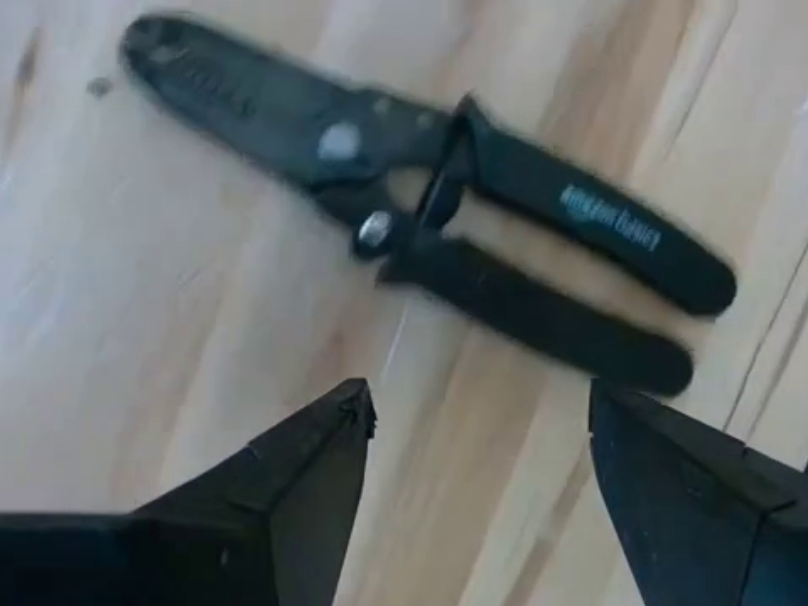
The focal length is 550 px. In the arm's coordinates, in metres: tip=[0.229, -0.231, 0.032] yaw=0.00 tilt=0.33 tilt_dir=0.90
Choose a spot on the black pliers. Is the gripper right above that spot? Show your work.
Black pliers: at (324, 132)
Going straight down, the gripper lands at: (442, 365)
Offset right in the picture ≈ -0.030 m
Offset up in the picture ≈ 0.058 m
Picture right, in the arm's axes = (cos(yaw), sin(yaw)) = (cos(0.00), sin(0.00)) = (1.000, 0.000)
Picture up, in the arm's axes = (-sin(yaw), cos(yaw)) = (0.000, 1.000)
Move = offset right × picture right + offset up × picture up = -0.030 × (1.000, 0.000) + 0.058 × (0.000, 1.000) = (-0.030, 0.058) m
Goal = tip + move = (0.229, -0.231) + (-0.030, 0.058) = (0.199, -0.173) m
Distance to move = √((-0.030)² + 0.058²) = 0.065 m
Lined up (within 0.02 m)? 0.065 ≥ 0.02, so no
